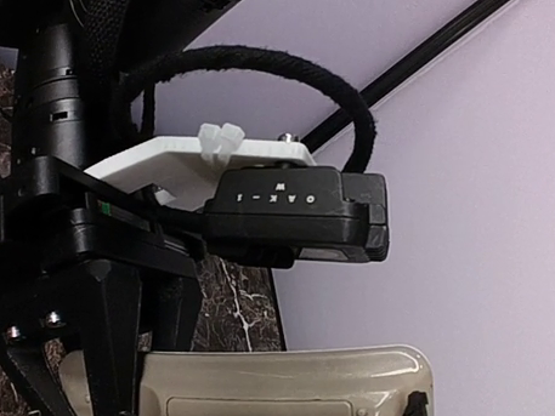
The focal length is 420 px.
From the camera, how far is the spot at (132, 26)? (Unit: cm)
13.6 cm

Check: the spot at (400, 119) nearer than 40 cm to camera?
no

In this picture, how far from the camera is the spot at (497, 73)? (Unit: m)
0.671 m

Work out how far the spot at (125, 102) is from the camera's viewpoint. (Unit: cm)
13.8 cm

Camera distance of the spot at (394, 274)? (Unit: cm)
68.3 cm

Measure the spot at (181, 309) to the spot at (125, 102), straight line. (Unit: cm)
8.0 cm

